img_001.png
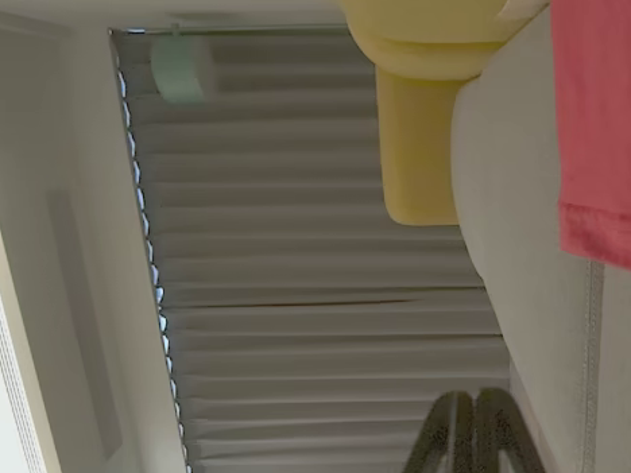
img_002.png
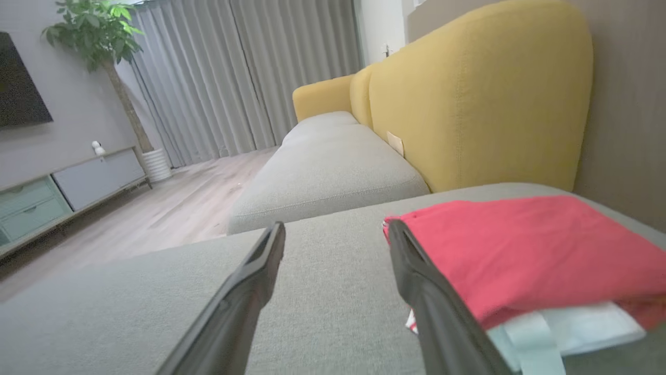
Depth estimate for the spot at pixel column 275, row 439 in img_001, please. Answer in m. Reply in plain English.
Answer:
Roughly 4.28 m.
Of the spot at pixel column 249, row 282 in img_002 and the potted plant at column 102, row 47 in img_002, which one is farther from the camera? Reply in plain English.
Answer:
The potted plant at column 102, row 47 in img_002, it's more distant.
